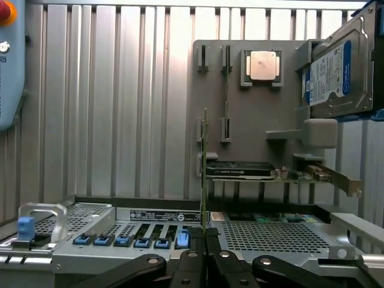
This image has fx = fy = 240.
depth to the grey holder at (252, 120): 14.5in
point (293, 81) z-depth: 14.4in
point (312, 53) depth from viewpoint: 12.8in
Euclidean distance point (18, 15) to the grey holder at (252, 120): 15.0in
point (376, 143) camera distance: 14.7in
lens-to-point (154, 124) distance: 14.9in
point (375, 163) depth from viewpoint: 14.7in
